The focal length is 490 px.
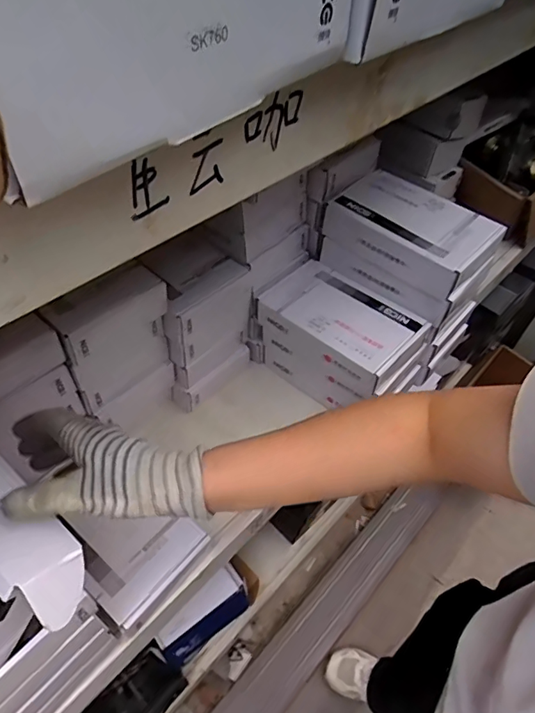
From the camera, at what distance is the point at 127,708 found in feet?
2.982

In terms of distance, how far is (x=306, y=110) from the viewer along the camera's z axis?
0.795 feet

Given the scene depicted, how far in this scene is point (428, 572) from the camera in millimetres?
1378

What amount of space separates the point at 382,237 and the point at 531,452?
1.323 ft

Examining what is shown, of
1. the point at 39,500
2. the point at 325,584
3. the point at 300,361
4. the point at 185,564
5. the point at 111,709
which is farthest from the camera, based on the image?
the point at 325,584

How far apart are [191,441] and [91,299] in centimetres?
23.6

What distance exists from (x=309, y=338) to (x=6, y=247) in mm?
499

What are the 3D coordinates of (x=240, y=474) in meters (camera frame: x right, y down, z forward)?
(-0.019, 0.084, 0.352)

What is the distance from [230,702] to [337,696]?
0.843 ft

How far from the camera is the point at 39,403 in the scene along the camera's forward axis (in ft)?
1.684

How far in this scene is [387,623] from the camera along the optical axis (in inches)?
51.67

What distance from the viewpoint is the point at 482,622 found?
1.427 feet

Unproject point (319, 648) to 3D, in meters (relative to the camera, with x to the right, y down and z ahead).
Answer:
(0.133, 0.748, 1.263)

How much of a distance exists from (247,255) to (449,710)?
0.513 m

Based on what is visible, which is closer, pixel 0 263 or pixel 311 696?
pixel 0 263

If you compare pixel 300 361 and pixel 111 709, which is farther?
pixel 111 709

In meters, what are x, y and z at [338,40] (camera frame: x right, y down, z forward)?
(0.028, -0.126, 0.196)

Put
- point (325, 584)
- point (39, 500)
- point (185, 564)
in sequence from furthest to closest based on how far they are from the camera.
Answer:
point (325, 584) > point (185, 564) > point (39, 500)

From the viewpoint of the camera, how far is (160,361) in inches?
25.39

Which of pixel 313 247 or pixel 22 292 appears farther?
pixel 313 247

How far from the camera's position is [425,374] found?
736 mm

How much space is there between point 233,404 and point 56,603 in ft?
1.348

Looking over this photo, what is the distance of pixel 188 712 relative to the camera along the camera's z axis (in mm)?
1135
